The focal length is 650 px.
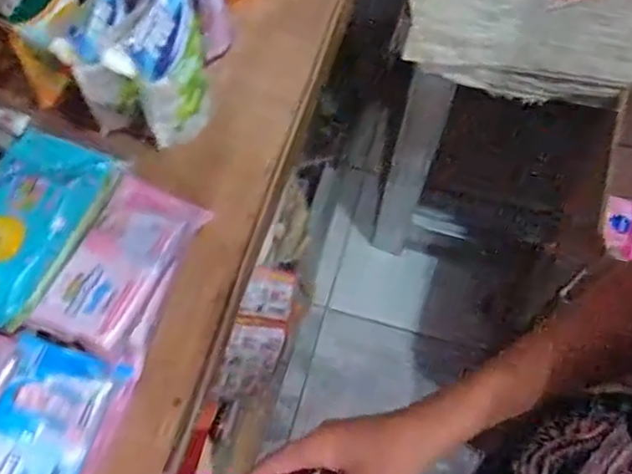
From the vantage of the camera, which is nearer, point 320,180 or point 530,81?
point 530,81

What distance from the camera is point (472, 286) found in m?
1.498

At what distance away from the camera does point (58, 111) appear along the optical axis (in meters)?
0.813

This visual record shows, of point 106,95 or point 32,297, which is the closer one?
point 32,297

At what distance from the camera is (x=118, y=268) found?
663 millimetres

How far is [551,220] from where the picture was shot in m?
1.272

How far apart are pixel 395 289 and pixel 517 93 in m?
0.655

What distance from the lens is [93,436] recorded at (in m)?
0.596

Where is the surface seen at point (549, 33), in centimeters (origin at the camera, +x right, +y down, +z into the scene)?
(31.8, -27.7, 87.3)

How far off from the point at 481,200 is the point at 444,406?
0.864m

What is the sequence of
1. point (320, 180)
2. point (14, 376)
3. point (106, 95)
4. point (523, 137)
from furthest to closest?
point (320, 180)
point (523, 137)
point (106, 95)
point (14, 376)

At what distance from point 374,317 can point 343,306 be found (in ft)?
0.252

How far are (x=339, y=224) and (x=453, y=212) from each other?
0.253 m

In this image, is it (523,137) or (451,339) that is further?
(451,339)

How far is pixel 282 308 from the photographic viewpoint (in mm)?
1201

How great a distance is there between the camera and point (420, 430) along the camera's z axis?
51.0 cm

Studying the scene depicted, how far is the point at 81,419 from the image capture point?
0.597 m

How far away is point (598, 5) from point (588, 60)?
0.265 feet

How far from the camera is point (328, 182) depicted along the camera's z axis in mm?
1439

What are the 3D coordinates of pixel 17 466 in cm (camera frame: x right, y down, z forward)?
(-25.3, 19.3, 57.4)

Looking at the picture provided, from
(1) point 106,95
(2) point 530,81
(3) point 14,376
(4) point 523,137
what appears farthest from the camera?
(4) point 523,137

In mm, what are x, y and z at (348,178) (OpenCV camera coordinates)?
(71, -131, 1436)

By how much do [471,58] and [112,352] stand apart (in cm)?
63.5
